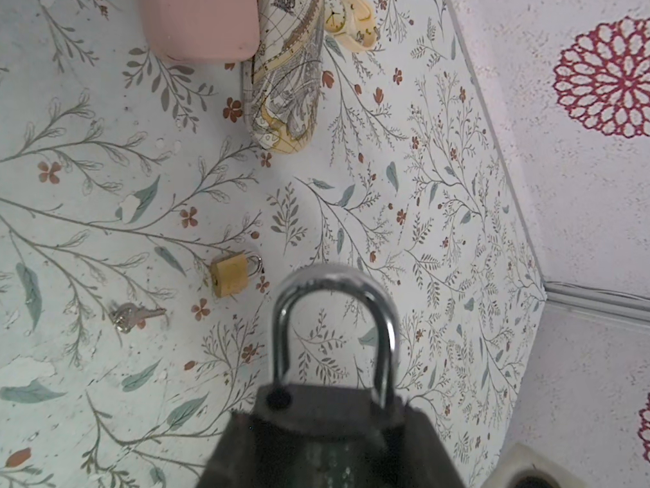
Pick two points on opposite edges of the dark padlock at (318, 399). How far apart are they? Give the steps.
True size ~ 3.0 cm
Edge pixels: (256, 399), (400, 399)
Size in pixels = 400 - 256 = 144 px
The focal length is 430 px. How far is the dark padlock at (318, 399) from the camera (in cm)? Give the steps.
Distance from the camera = focal length * true size / size in pixels = 430 * 3.0 / 144 = 9.0 cm
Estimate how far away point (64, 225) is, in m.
0.24
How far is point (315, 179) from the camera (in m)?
0.38
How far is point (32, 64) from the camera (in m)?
0.23
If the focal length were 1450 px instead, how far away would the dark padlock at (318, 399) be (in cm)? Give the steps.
Distance from the camera = focal length * true size / size in pixels = 1450 * 3.0 / 144 = 30.2 cm
